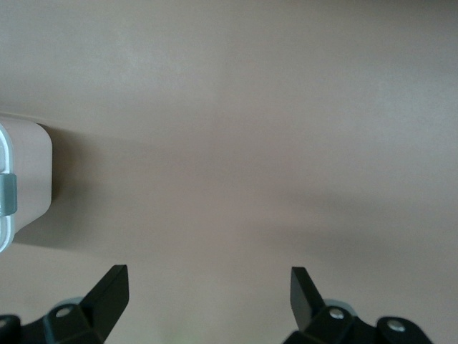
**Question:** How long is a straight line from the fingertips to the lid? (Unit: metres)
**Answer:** 0.400 meters

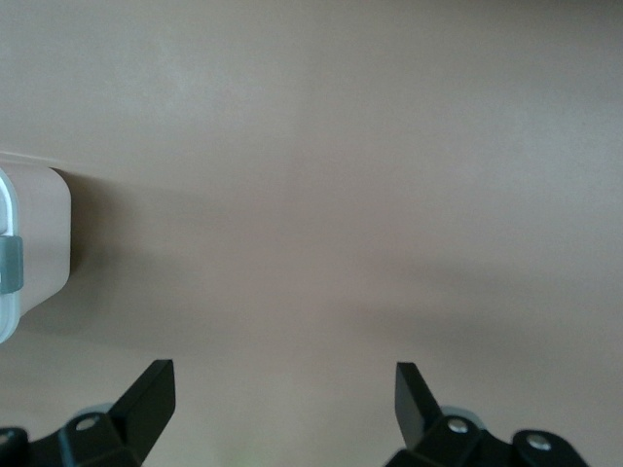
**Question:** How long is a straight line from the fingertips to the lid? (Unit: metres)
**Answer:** 0.400 meters

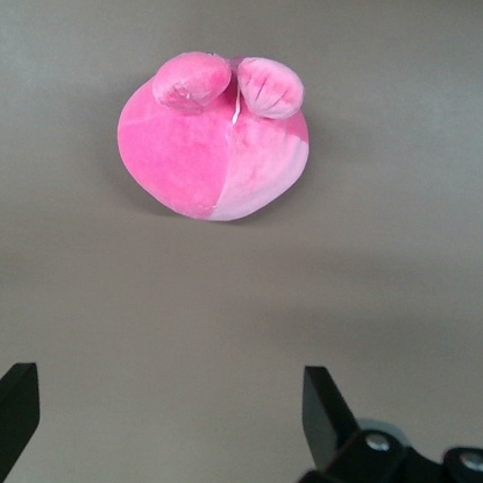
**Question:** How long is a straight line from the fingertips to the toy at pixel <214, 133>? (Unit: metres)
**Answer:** 0.239 meters

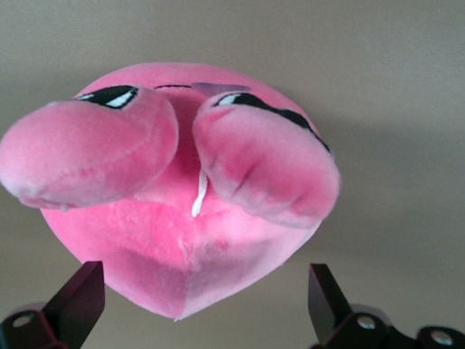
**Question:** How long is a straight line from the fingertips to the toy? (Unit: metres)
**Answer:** 0.053 meters

